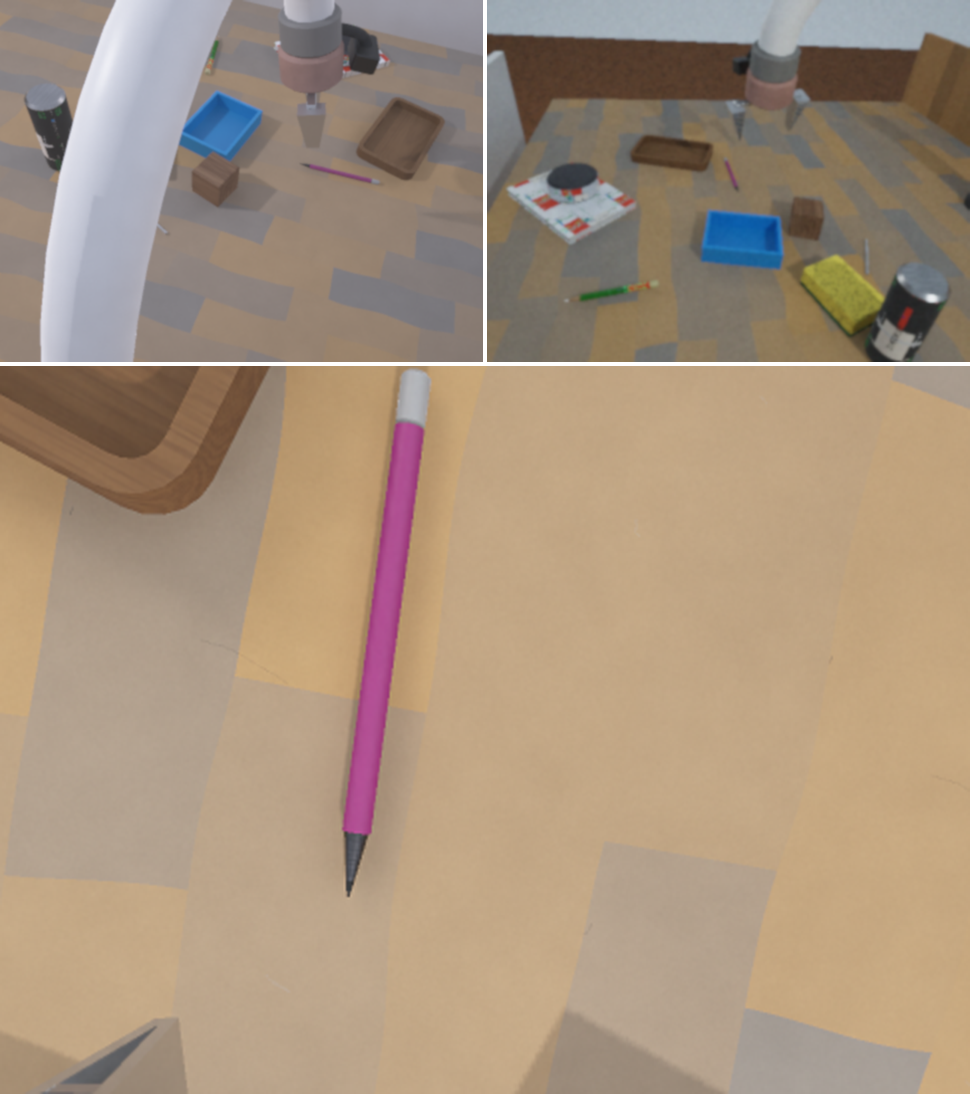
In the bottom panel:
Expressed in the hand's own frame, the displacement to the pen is 3.8 cm left, 4.4 cm up and 12.8 cm forward.
